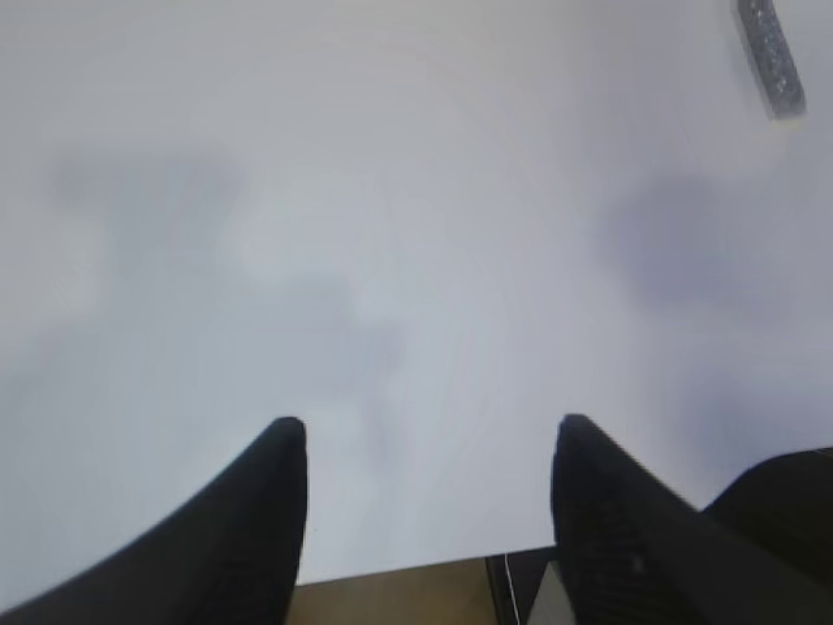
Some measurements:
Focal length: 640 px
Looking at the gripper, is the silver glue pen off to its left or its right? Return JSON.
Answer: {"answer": "right"}
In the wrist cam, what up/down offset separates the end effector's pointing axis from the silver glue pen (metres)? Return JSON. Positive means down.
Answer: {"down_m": -0.068}
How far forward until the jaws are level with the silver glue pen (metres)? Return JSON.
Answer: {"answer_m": 0.241}
